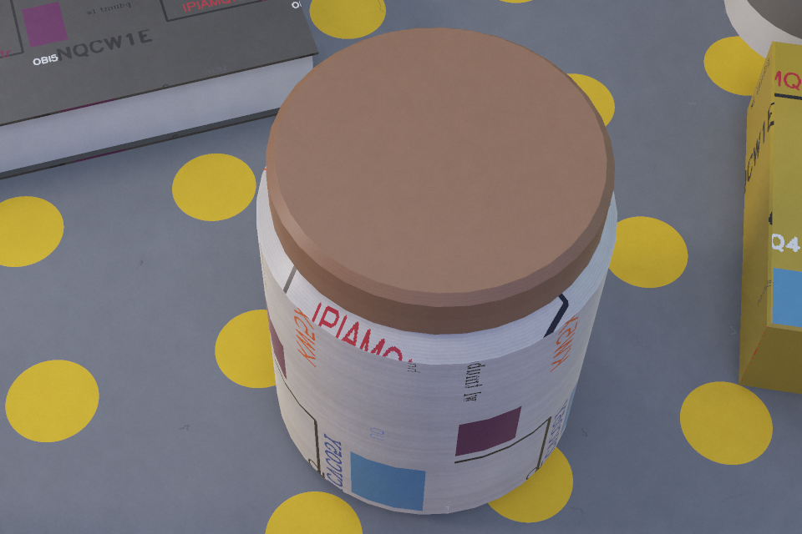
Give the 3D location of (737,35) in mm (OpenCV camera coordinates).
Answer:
(111, -77, 456)

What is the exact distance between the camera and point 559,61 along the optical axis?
448mm

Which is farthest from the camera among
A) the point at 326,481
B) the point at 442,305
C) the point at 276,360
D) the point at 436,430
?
the point at 326,481

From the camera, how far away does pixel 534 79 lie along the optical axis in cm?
30.4

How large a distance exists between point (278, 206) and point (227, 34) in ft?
0.481

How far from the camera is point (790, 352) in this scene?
1.199 ft

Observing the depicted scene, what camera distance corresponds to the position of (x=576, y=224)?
0.284 meters

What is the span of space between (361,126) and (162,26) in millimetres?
145

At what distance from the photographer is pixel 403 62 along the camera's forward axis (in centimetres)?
30.6

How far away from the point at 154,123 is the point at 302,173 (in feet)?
0.477

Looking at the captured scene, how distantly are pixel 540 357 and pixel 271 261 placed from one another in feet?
0.204

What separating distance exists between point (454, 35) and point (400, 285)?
68mm

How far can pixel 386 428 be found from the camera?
1.040ft

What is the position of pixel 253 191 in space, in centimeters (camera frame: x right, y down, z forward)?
(-4.5, -2.3, 41.8)

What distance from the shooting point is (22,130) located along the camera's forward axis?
0.406 m

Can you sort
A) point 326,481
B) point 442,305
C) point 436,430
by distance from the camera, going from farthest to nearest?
point 326,481
point 436,430
point 442,305

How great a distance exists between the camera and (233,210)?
1.357 feet

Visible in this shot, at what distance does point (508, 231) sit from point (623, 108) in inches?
6.63

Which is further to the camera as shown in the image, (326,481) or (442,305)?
(326,481)

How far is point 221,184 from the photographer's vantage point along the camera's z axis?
41.9 cm

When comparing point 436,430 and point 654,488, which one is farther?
point 654,488

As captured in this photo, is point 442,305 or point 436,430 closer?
point 442,305

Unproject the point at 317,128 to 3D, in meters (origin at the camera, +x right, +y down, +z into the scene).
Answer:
(-0.018, -0.030, 0.296)
